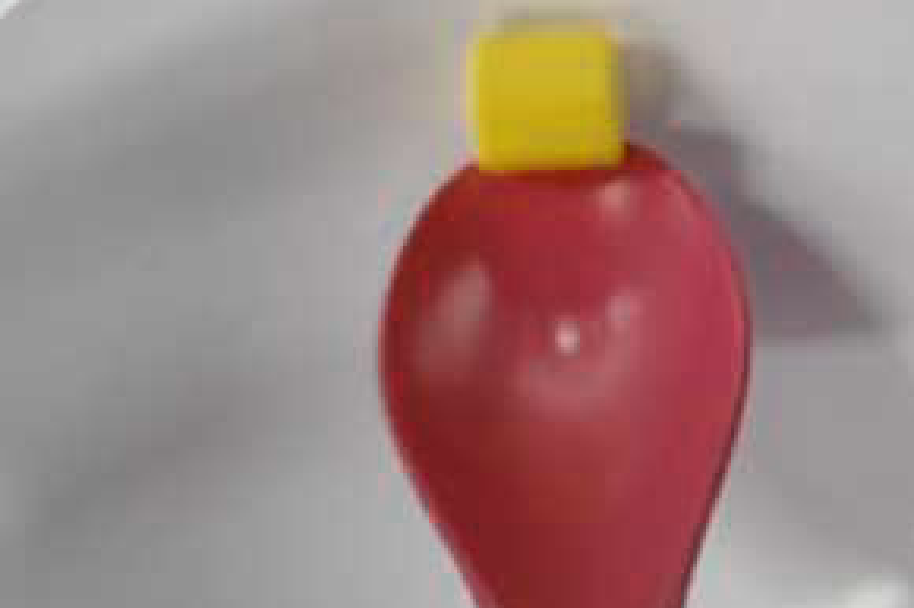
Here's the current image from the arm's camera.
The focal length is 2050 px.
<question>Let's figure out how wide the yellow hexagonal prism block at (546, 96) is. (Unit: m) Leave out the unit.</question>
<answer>0.015</answer>
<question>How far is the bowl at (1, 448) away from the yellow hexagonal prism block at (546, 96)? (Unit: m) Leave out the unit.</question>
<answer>0.070</answer>
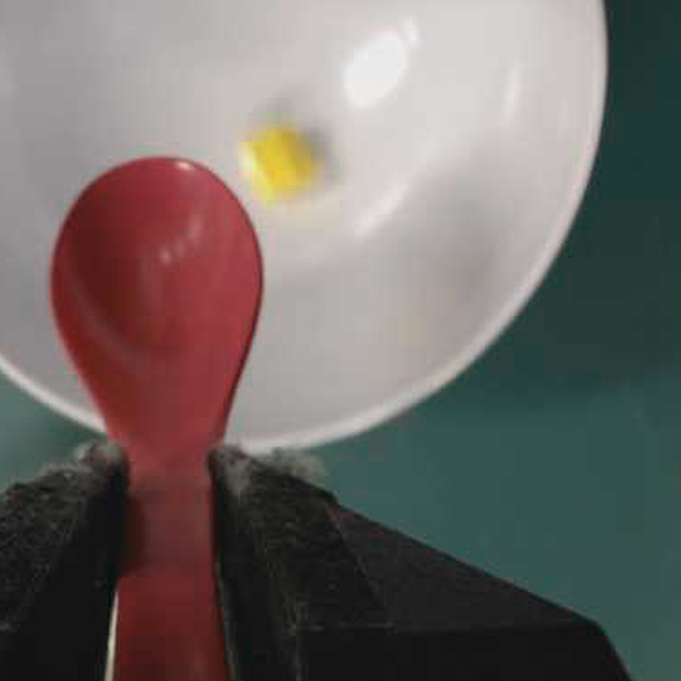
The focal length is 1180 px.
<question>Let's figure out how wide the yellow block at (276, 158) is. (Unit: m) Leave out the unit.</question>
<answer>0.017</answer>
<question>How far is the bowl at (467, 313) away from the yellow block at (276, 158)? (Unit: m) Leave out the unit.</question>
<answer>0.072</answer>
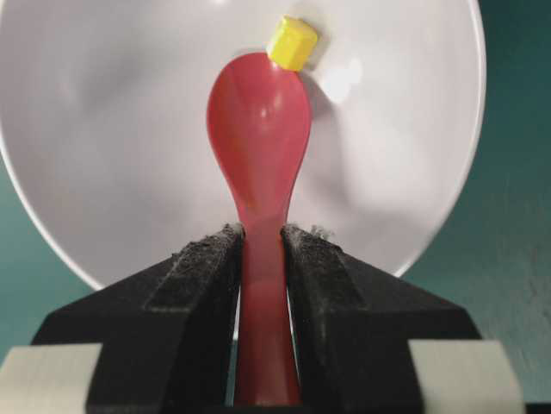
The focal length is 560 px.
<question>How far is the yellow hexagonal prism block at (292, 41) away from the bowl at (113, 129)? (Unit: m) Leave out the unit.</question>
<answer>0.075</answer>
